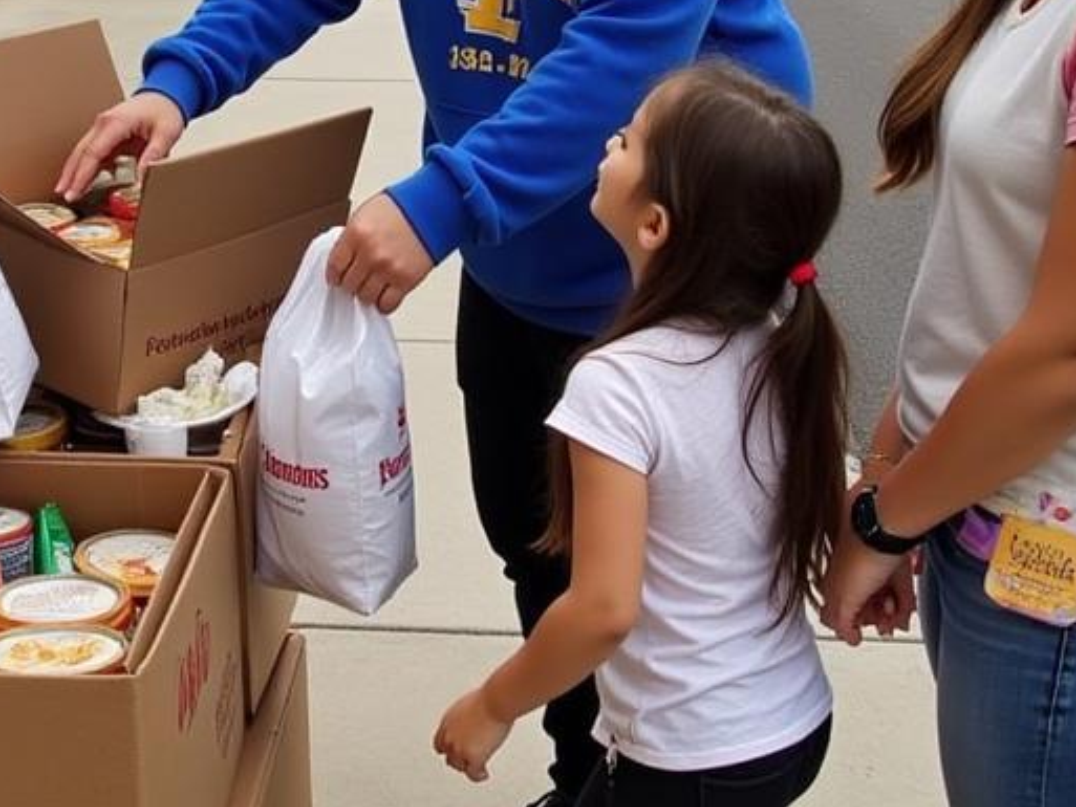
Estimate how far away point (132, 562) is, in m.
2.224
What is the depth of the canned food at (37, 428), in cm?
241.0
